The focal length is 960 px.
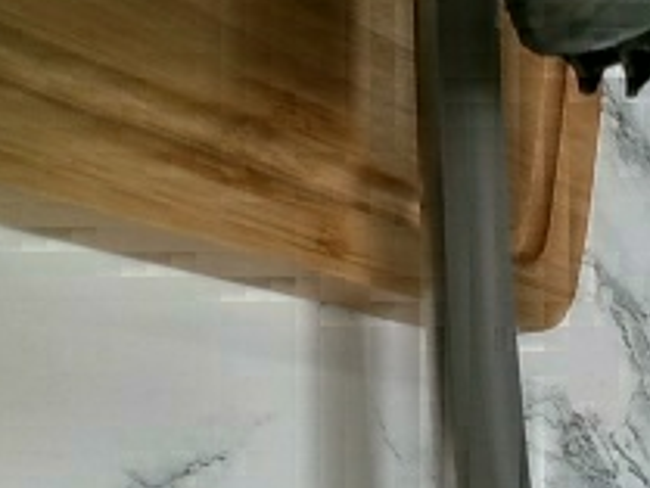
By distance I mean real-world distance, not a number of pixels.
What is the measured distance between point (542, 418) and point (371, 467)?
61 mm

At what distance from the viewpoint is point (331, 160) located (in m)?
0.187

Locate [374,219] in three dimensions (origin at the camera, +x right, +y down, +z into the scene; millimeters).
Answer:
(10, -5, 191)

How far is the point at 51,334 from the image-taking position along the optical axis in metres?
0.167

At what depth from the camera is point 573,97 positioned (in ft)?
0.802

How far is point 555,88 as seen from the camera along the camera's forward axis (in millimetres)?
240

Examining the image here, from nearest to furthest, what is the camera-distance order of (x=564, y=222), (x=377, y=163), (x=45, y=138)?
(x=45, y=138) → (x=377, y=163) → (x=564, y=222)

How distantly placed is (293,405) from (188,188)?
55 mm

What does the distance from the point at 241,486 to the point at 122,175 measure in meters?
0.065

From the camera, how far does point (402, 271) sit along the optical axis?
7.64 inches

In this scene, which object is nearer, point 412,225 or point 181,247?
point 181,247

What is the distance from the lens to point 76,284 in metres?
0.171

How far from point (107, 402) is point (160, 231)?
32 millimetres

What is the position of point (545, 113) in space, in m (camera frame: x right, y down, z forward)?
(0.055, -0.033, 0.235)

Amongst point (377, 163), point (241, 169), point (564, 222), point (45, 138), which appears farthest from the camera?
point (564, 222)

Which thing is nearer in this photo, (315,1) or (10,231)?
(10,231)

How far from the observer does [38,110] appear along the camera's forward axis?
0.497ft

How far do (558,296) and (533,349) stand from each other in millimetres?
28

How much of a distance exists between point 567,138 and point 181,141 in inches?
4.47

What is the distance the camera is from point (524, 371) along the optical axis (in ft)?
0.803

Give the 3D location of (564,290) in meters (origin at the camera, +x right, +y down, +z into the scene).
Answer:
(0.058, 0.011, 0.227)

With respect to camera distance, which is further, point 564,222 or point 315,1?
point 564,222

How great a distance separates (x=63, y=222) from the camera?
161 millimetres
